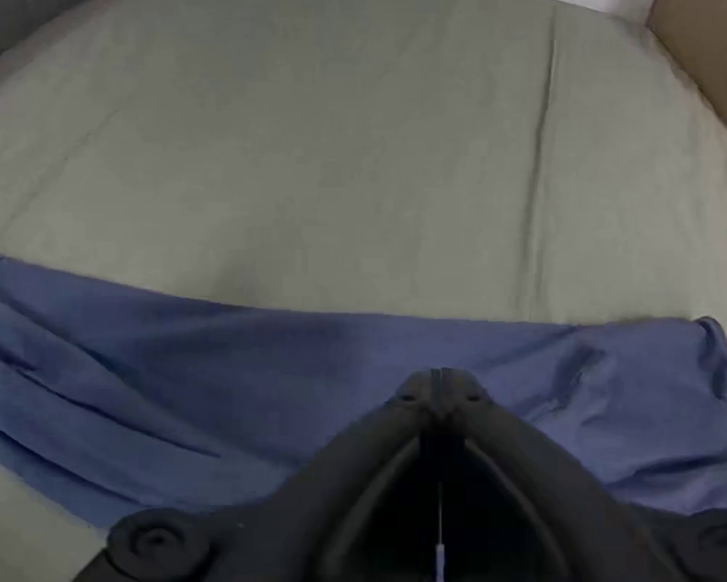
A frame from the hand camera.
### camera to the spot at pixel (586, 228) distance pls
337 mm.

### Which is farther away in this picture, the spot at pixel (371, 65) or the spot at pixel (675, 7)?
The spot at pixel (675, 7).

### Which is nearer to us in this shot, the spot at pixel (552, 196) or the spot at pixel (388, 90)?
The spot at pixel (552, 196).

### Camera-to-spot at pixel (211, 110) range?
421 mm.

### Where along the depth axis is the spot at pixel (589, 361), counting from the camera?
262 mm.

### Between the spot at pixel (552, 196) and the spot at pixel (675, 7), how far is it?
760 mm.

### Between the spot at pixel (211, 110) and the spot at pixel (371, 65), how far is it?
215 mm.

### Judging from the image, how far is the spot at pixel (388, 90) from the spot at pixel (589, 361)?
370 mm.

